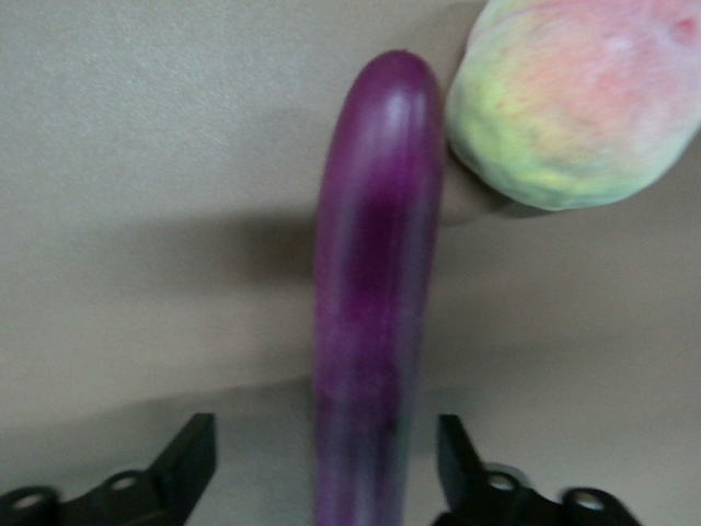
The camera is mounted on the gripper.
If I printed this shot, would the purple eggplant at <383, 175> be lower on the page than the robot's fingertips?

no

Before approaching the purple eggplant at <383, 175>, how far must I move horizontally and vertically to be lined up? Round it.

2 cm right and 9 cm up

